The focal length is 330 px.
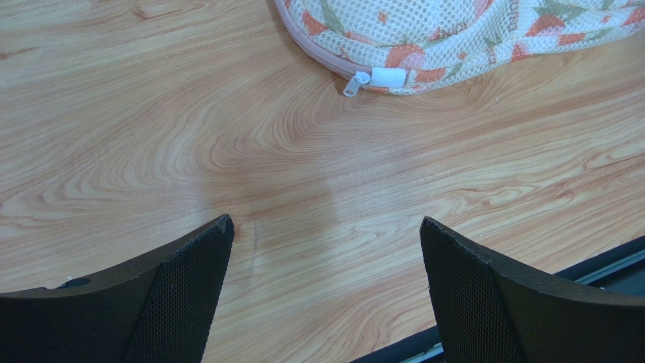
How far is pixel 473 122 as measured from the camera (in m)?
0.238

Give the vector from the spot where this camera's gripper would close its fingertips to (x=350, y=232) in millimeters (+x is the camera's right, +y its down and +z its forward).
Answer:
(17, 14, 76)

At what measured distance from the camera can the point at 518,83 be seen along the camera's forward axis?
243 millimetres

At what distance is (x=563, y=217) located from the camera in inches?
10.12

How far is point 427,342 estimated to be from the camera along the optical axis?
0.241 m

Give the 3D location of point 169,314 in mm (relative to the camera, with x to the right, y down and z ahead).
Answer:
(-44, 36, 90)

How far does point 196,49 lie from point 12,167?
125 millimetres

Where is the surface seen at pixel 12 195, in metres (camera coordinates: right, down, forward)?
(-0.181, 0.006, 0.186)

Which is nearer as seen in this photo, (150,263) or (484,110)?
(150,263)

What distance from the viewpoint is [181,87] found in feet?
0.656

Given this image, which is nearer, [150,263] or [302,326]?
[150,263]

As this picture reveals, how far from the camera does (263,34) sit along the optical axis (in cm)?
20.7

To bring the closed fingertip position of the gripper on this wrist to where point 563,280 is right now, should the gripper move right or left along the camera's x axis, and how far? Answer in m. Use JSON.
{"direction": "right", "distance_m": 0.061}

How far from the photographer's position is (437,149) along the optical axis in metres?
0.234

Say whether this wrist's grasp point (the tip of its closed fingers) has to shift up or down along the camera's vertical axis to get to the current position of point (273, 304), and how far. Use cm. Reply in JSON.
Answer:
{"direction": "down", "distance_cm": 6.1}

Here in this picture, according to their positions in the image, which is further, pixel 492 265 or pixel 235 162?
pixel 235 162

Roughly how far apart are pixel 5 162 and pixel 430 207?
0.264 meters

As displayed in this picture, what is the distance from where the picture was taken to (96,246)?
0.195 m

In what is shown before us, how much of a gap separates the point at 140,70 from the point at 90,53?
28mm

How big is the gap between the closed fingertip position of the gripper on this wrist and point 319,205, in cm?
7.1

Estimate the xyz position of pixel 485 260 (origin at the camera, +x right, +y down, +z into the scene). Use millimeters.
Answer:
(45, 22, 93)

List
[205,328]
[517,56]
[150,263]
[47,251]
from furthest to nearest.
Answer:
[517,56], [47,251], [205,328], [150,263]

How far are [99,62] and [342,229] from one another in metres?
0.181

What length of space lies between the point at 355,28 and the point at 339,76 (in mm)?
34

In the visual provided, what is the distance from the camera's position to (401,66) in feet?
0.649

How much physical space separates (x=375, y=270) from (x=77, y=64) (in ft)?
0.742

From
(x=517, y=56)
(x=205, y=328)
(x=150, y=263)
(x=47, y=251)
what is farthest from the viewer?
(x=517, y=56)
